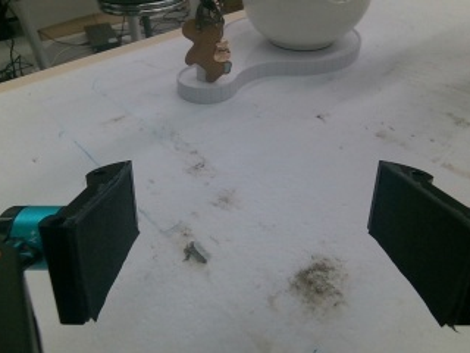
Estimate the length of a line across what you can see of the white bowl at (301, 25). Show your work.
True span ≈ 10.3 cm
Edges: (253, 25), (356, 25)
Span in the image = 356 − 253 = 103 px
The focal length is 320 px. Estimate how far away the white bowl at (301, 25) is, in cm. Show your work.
Distance from the camera = focal length × true span ÷ span in the image = 320 × 10.3 ÷ 103 = 32.0 cm
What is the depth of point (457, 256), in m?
0.071
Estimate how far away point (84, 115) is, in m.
0.282
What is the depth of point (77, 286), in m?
0.070
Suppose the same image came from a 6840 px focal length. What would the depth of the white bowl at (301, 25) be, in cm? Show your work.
Distance from the camera = focal length × true span ÷ span in the image = 6840 × 10.3 ÷ 103 = 684.0 cm
